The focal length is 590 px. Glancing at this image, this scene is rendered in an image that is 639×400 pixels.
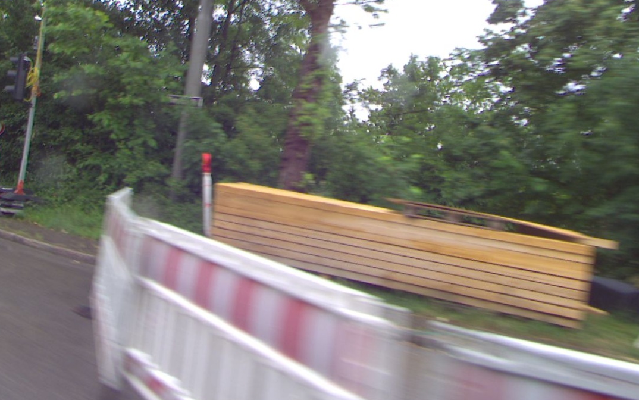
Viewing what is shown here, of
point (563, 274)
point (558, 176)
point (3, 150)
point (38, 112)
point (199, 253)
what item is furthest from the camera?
point (3, 150)

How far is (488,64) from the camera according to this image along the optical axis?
47.9 feet

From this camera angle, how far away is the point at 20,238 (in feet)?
28.4

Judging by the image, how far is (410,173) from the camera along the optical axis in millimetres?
10294

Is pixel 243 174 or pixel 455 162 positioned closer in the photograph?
pixel 243 174

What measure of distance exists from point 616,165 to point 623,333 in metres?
2.56

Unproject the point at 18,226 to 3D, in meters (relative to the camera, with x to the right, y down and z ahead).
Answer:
(-5.23, 0.45, 9.88)

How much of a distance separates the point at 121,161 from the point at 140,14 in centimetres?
505

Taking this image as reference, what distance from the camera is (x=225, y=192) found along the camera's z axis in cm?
866

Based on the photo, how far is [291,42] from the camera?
17657 mm

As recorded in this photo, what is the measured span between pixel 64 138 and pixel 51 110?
83cm

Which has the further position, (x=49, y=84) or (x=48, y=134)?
(x=48, y=134)

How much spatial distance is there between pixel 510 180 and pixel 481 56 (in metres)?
4.59

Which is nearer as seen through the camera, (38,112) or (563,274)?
(563,274)

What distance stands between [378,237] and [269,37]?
8.01 metres

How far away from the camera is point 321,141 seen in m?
11.3

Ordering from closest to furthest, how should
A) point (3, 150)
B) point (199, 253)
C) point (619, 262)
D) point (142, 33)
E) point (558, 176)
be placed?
point (199, 253)
point (619, 262)
point (558, 176)
point (3, 150)
point (142, 33)

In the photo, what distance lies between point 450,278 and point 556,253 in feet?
4.20

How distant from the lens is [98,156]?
38.7 feet

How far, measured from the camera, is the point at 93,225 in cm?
1054

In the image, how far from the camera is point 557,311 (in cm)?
736

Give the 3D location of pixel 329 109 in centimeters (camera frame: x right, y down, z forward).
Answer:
(18, -181, 1216)

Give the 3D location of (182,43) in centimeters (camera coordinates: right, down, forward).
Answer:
(-329, -362, 1370)
